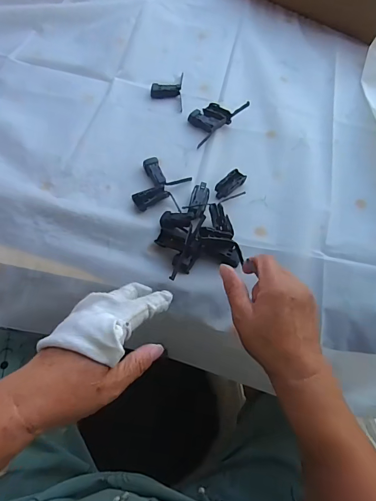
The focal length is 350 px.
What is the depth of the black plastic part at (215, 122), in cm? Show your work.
Endpoints: (197, 145), (249, 104)
Physical span ~ 10.0 cm
Apparent span = sqrt((249 - 197)**2 + (145 - 104)**2) = 66 px
Depth = focal length * physical span / apparent span = 350 * 10.0 / 66 = 53.0 cm
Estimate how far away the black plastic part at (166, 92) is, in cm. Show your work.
Endpoints: (181, 73), (181, 112)
Physical span ~ 6.3 cm
Apparent span = 112 - 73 = 39 px
Depth = focal length * physical span / apparent span = 350 * 6.3 / 39 = 56.5 cm
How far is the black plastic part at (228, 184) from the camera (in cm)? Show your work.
Endpoints: (216, 198), (243, 174)
Physical span ~ 4.9 cm
Apparent span = sqrt((243 - 216)**2 + (198 - 174)**2) = 36 px
Depth = focal length * physical span / apparent span = 350 * 4.9 / 36 = 47.6 cm
